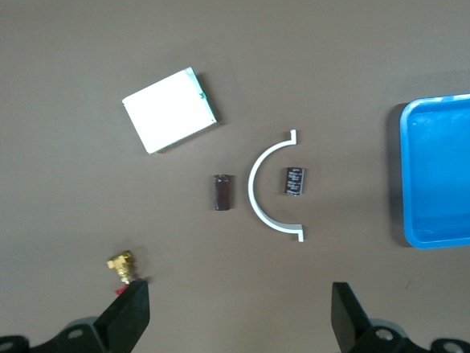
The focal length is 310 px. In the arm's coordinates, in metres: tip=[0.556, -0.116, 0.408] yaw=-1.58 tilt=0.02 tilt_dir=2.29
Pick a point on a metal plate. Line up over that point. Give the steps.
Metal plate: pixel (169, 110)
Spot straight below the gripper: (257, 192)
Error right in the picture ≈ -0.142 m
Error up in the picture ≈ 0.147 m
Picture right, in the arm's axes = (cos(yaw), sin(yaw)) = (cos(-1.58), sin(-1.58)) = (-0.009, -1.000)
Picture up, in the arm's axes = (-sin(yaw), cos(yaw)) = (1.000, -0.009)
Move = error right × picture right + error up × picture up = -0.142 × (-0.009, -1.000) + 0.147 × (1.000, -0.009) = (0.148, 0.141) m
Goal = tip + move = (0.556, -0.116) + (0.148, 0.141) = (0.704, 0.025) m
Length of the move = √(0.148² + 0.141²) = 0.204 m
Already lined up (within 0.02 m)? 0.204 ≥ 0.02, so no
